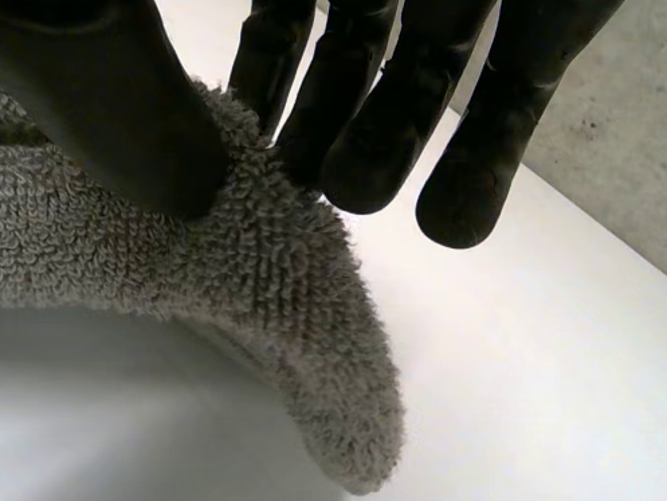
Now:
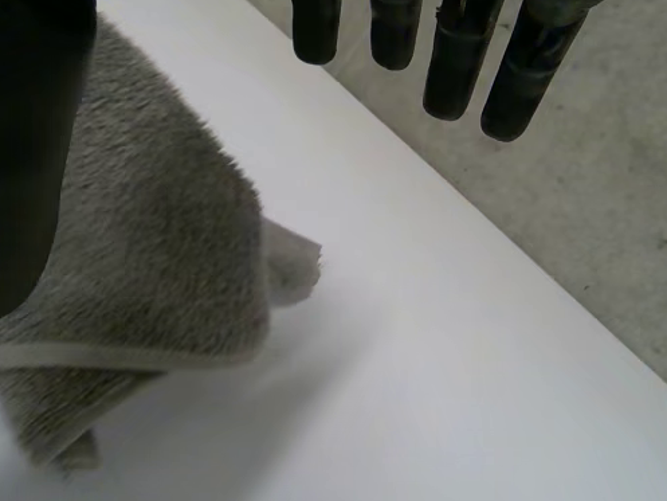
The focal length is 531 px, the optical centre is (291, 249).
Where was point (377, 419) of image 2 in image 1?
[501, 423]
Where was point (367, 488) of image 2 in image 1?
[500, 492]
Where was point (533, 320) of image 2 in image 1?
[645, 315]
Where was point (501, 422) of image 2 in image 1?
[626, 424]
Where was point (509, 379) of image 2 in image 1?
[628, 379]
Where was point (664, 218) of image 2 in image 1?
out of view
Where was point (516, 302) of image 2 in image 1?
[624, 298]
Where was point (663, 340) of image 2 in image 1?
out of view
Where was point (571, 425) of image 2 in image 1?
out of view
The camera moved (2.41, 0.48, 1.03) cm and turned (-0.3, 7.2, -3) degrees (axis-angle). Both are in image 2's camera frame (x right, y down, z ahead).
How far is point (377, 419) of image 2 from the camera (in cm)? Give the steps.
In image 1: (501, 423)
Lens distortion: small
With the camera's turn undone = (501, 423) rotated by (0.3, -7.2, 3) degrees = (418, 422)
Shift in x = 418 − 377 = 41 px
Pixels from centre = 418 − 291 = 127 px
Depth = (focal length × move right − pixels from centre × move ahead) / shift = (531 × 2.41 − 127 × 1.03) / 41 = (1279.71 − 130.81) / 41 = 1148.9 / 41 = 28.0 cm
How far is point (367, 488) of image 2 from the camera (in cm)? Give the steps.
In image 1: (500, 492)
Lens distortion: small
With the camera's turn undone = (500, 492) rotated by (0.3, -7.2, 3) degrees = (414, 488)
Shift in x = 414 − 367 = 47 px
Pixels from centre = 414 − 291 = 123 px
Depth = (focal length × move right − pixels from centre × move ahead) / shift = (531 × 2.41 − 123 × 1.03) / 47 = (1279.71 − 126.69) / 47 = 1153.02 / 47 = 24.5 cm
